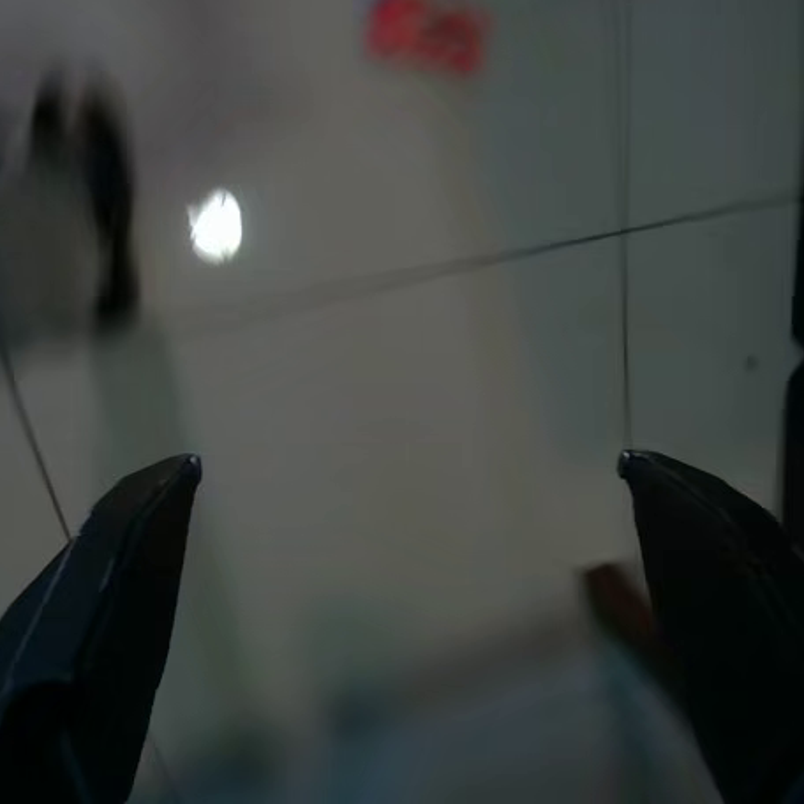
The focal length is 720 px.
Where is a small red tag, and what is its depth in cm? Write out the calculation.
Location: (425, 29)
Edge pixels: (373, 15), (483, 41)
Size in the image = sqrt((483 - 373)^2 + (41 - 15)^2) = 113 px
Real size: about 9.8 cm
Depth = focal length * real size / size in the image = 720 * 9.8 / 113 = 62.4 cm
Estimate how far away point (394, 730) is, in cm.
89.2
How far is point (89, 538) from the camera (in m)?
0.09
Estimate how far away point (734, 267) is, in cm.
78.1
